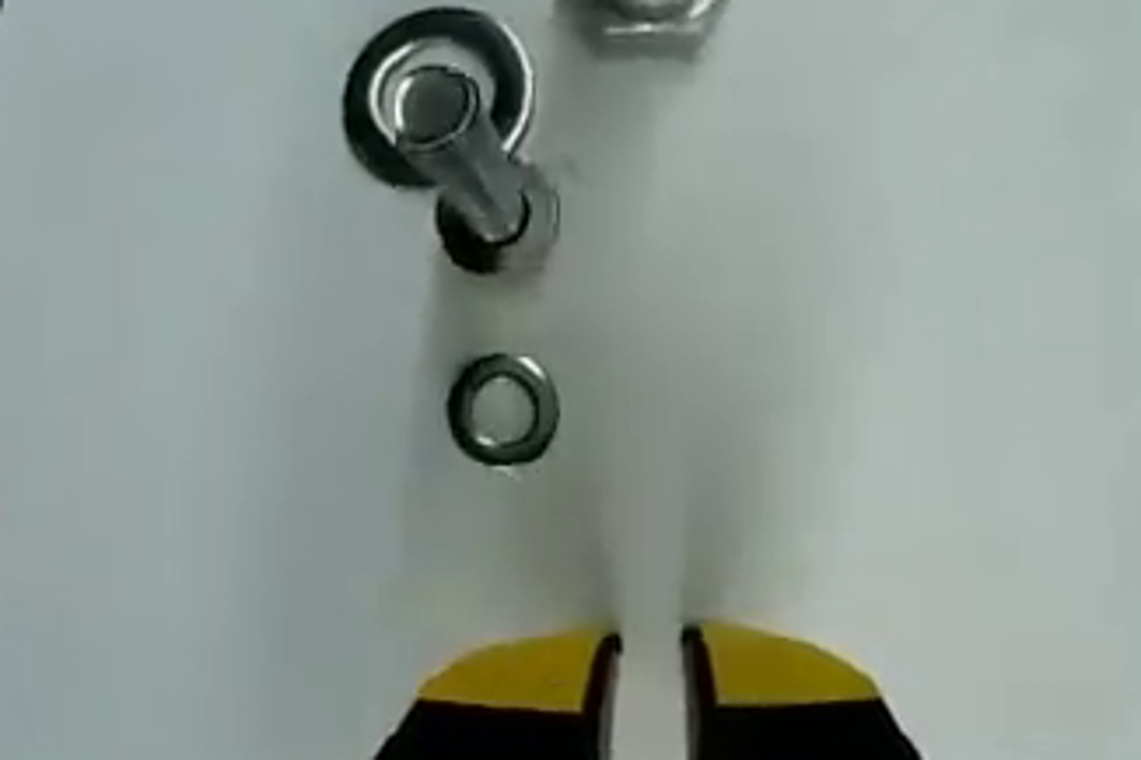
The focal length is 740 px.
Find the distance between the small washer located at [505, 411] and the camera. [centimetres] Tell me briefly. Answer: The camera is separated from the small washer located at [505, 411] by 12.4 centimeters.
width check, the small washer located at [505, 411] vs 3 centimeters: is it wider Answer: nope
Guess how far the tabletop located at [1093, 236] is from the lens. [centimetres] Tell me briefly. Answer: The camera sees the tabletop located at [1093, 236] at a depth of 13.2 centimeters.
Give me the depth of the thin stud located at [467, 162]. [centimetres] Tell me briefly. Answer: The thin stud located at [467, 162] sits 7.5 centimeters from the camera.
